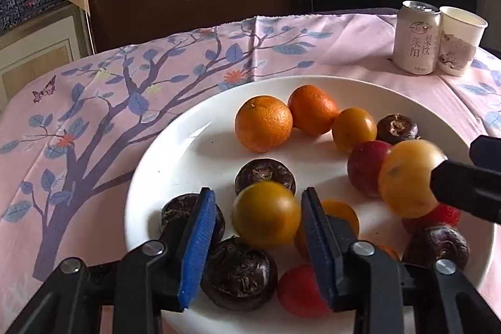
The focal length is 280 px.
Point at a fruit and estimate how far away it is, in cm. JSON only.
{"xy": [265, 124], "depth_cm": 21.3}
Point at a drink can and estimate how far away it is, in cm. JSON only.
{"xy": [419, 19], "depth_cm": 28.6}
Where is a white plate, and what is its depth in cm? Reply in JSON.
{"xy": [196, 153], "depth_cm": 22.9}
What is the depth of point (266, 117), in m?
0.214
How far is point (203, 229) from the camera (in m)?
0.095
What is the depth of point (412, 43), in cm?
30.6
